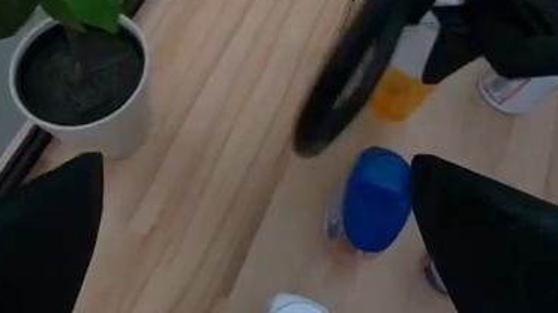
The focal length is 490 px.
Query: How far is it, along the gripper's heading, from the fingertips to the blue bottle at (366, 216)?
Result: 15.5 cm
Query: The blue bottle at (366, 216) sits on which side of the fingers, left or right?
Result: right
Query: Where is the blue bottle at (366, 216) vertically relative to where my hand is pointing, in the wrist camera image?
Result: down by 11.4 cm
